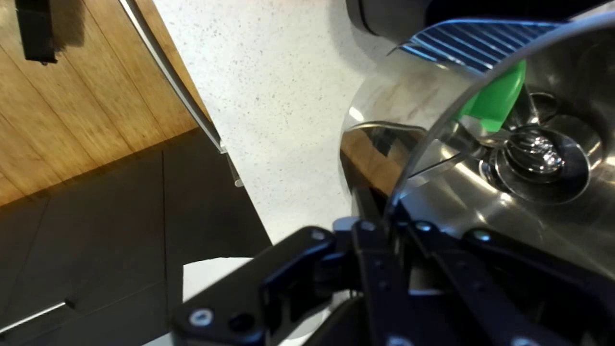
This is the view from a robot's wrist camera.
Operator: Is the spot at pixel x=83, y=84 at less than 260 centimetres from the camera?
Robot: Yes
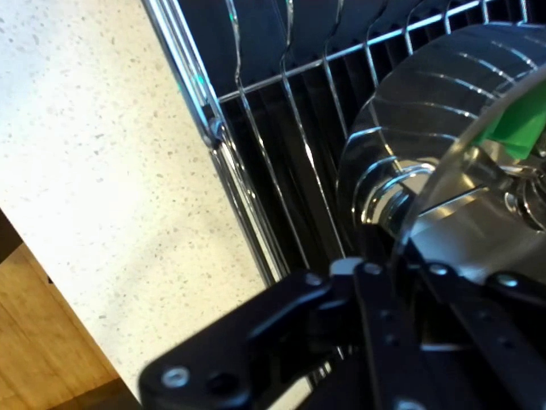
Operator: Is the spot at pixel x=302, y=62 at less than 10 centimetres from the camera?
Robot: No
